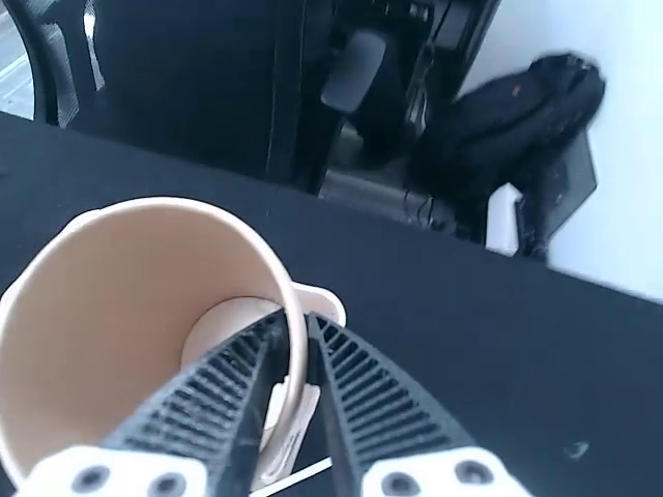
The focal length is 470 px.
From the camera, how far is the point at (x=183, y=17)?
608 mm
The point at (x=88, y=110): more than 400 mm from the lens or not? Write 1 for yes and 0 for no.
1
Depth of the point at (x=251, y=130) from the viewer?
723 mm
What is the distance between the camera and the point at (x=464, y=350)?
387 mm
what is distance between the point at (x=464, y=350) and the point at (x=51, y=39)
691 mm
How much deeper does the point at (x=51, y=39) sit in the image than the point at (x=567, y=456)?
322 mm
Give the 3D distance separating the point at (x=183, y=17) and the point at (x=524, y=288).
524 mm
